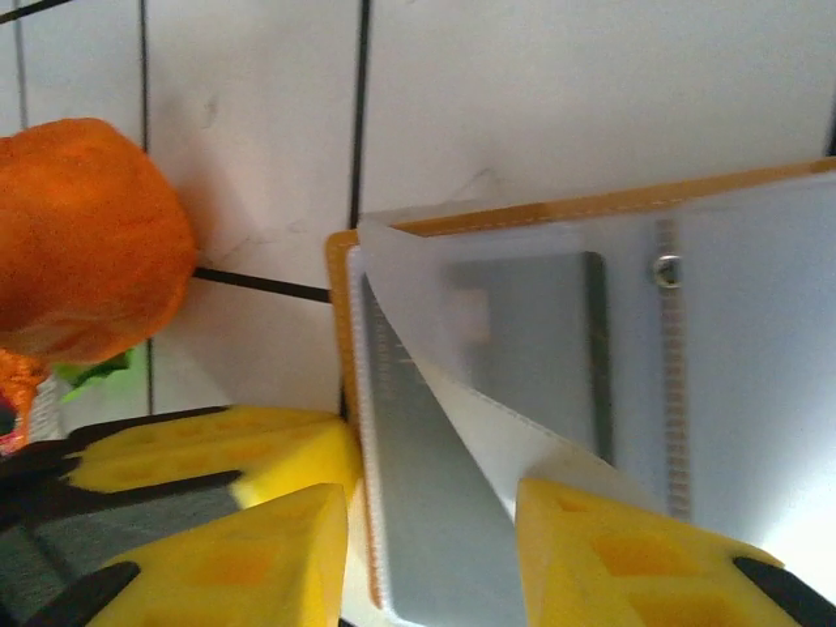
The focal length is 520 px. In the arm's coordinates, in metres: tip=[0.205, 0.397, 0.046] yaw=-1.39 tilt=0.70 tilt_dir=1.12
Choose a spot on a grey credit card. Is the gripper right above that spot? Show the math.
Grey credit card: at (446, 510)
Going straight down, the gripper lands at: (479, 475)
Gap right in the image ≈ -0.010 m
Gap up in the image ≈ -0.010 m
Image right, in the arm's axes = (cos(yaw), sin(yaw)) = (cos(-1.39), sin(-1.39)) = (0.180, -0.984)
Image up, in the arm's axes = (-sin(yaw), cos(yaw)) = (0.984, 0.180)
Move = gap right × image right + gap up × image up = -0.010 × (0.180, -0.984) + (-0.010) × (0.984, 0.180) = (-0.012, 0.008) m
New position = tip + move = (0.205, 0.397) + (-0.012, 0.008) = (0.193, 0.405) m
Distance to move = √((-0.012)² + 0.008²) = 0.014 m
Lined up (within 0.02 m)? 0.014 < 0.02, so yes
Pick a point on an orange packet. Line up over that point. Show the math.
Orange packet: at (85, 243)
Going straight down, the gripper lands at: (479, 475)
Gap right in the image ≈ -0.093 m
Gap up in the image ≈ 0.053 m
Image right, in the arm's axes = (cos(yaw), sin(yaw)) = (cos(-1.39), sin(-1.39)) = (0.180, -0.984)
Image up, in the arm's axes = (-sin(yaw), cos(yaw)) = (0.984, 0.180)
Move = gap right × image right + gap up × image up = -0.093 × (0.180, -0.984) + 0.053 × (0.984, 0.180) = (0.035, 0.101) m
New position = tip + move = (0.205, 0.397) + (0.035, 0.101) = (0.240, 0.498) m
Distance to move = √(0.035² + 0.101²) = 0.107 m
Lined up before the move (within 0.02 m)? 0.107 ≥ 0.02, so no
